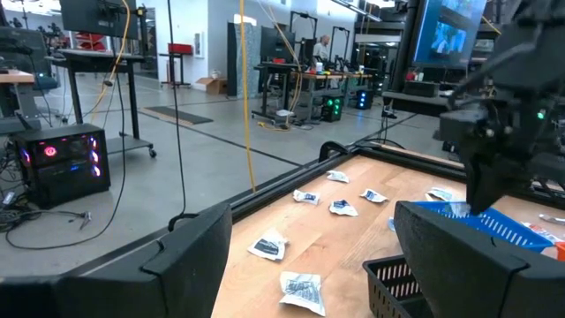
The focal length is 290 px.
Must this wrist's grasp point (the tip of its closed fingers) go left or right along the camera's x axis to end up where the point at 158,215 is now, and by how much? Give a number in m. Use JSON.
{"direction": "left", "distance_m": 0.758}

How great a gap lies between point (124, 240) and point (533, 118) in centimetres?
166.1

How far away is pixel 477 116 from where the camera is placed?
28.9 centimetres

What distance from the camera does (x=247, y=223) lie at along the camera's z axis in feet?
1.401

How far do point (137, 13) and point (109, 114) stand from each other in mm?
1719

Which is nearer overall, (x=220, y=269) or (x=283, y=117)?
(x=220, y=269)

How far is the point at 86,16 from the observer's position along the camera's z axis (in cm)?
187.4

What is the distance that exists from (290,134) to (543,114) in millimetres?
3177

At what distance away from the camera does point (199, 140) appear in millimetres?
2976

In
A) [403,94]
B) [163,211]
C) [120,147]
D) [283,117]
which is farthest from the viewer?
[283,117]

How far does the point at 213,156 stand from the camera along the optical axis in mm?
2580

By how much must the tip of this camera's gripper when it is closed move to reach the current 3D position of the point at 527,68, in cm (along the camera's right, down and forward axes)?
(20.8, -10.3, 14.5)

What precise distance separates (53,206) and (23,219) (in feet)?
0.532

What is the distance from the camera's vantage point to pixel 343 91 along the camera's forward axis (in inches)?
173.88

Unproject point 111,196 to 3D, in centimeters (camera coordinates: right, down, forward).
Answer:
(-112.8, 22.6, 184.7)

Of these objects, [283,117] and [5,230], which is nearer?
[5,230]

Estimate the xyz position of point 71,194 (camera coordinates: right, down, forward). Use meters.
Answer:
(-1.341, 0.207, 1.773)

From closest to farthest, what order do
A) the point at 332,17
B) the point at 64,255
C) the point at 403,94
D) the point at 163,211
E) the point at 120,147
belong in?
the point at 403,94, the point at 64,255, the point at 163,211, the point at 120,147, the point at 332,17

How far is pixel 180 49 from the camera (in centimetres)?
498.5

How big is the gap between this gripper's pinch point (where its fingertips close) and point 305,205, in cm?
39.3

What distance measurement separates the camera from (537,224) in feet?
1.717

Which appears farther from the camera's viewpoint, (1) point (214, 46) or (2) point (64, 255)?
(1) point (214, 46)

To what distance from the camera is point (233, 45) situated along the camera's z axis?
4811mm

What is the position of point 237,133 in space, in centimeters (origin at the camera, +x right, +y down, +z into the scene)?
(-52.8, -31.4, 321.9)

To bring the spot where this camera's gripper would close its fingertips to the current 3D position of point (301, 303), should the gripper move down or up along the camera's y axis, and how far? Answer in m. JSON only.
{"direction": "down", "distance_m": 0.122}

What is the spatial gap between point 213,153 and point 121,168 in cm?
76.7

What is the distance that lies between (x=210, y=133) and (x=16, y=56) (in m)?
1.703
